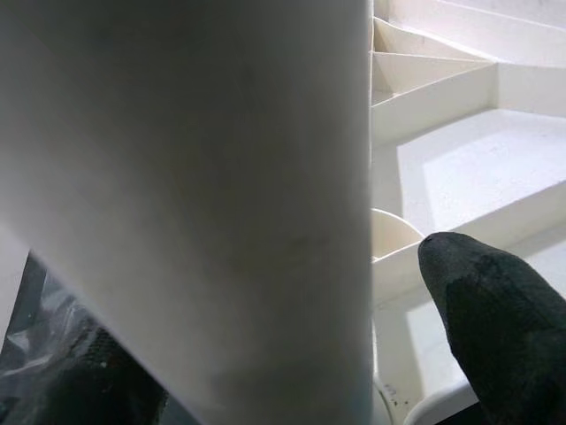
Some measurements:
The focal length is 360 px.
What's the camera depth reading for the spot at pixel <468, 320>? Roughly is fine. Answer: Roughly 7 centimetres.
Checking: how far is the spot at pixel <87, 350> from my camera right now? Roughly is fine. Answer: Close to 6 centimetres.
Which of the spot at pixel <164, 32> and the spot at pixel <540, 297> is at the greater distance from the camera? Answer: My answer is the spot at pixel <540, 297>.
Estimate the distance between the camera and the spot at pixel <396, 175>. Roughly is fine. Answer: Its depth is about 28 centimetres.
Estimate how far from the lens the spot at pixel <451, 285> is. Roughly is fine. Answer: Estimated at 8 centimetres.
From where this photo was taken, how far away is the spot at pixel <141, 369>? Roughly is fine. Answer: 7 centimetres or so.
